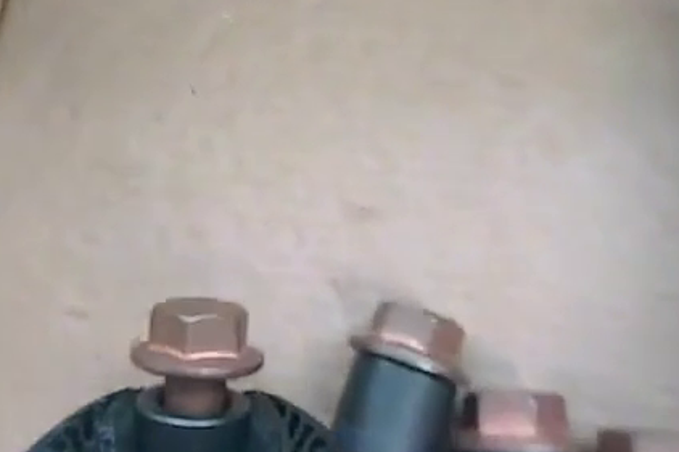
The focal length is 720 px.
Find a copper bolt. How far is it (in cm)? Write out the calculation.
Position in the image: (406, 333)
Edges: (371, 323), (460, 351)
Size in the image = √((460 - 371)² + (351 - 323)²) = 93 px
Actual size ≈ 1.7 cm
Depth = focal length × actual size / size in the image = 720 × 1.7 / 93 = 13.2 cm
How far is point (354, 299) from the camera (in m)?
0.15
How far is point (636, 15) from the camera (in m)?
0.15
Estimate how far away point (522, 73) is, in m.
0.15
